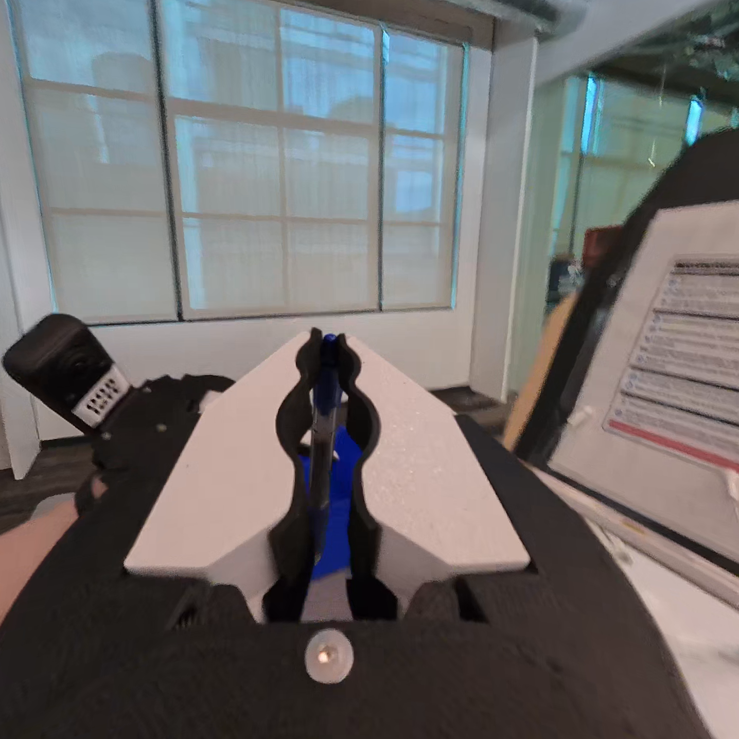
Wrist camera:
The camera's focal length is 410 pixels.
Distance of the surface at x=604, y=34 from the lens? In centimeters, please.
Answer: 271.8 cm.
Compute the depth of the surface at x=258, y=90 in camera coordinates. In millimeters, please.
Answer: 2684 mm.
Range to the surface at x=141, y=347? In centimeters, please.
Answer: 260.0 cm.
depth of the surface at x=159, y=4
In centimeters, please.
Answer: 233.5 cm.
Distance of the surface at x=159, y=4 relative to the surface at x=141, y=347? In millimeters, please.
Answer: 2043 mm.
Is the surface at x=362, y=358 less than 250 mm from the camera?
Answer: Yes.
